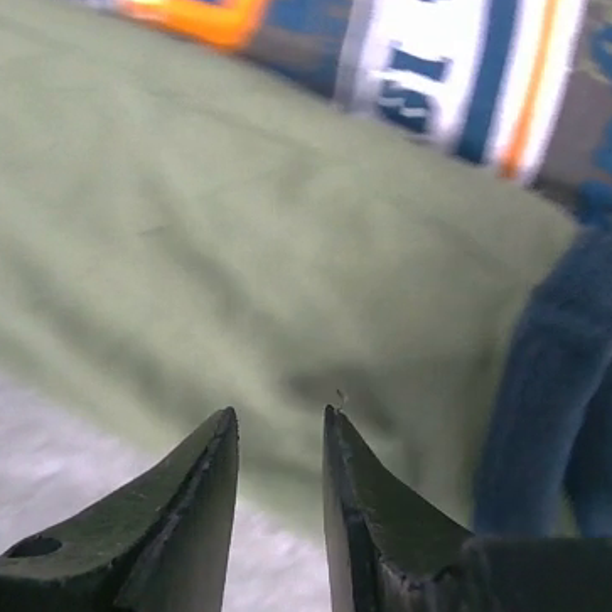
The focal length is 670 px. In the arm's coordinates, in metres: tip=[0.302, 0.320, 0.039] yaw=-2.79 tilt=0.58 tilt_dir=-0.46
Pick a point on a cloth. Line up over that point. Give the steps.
Cloth: at (80, 196)
Spot straight below the gripper: (311, 390)
Offset right in the picture ≈ -0.065 m
Offset up in the picture ≈ 0.042 m
Picture right, in the arm's axes = (cos(yaw), sin(yaw)) = (cos(-2.79), sin(-2.79)) = (-0.939, -0.344)
Picture up, in the arm's axes = (-sin(yaw), cos(yaw)) = (0.344, -0.939)
Move = offset right × picture right + offset up × picture up = -0.065 × (-0.939, -0.344) + 0.042 × (0.344, -0.939) = (0.075, -0.017) m
Target = tip + move = (0.302, 0.320) + (0.075, -0.017) = (0.377, 0.303) m
Distance to move = √(0.075² + (-0.017)²) = 0.077 m
Lined up to begin with (within 0.02 m)? 0.077 ≥ 0.02, so no
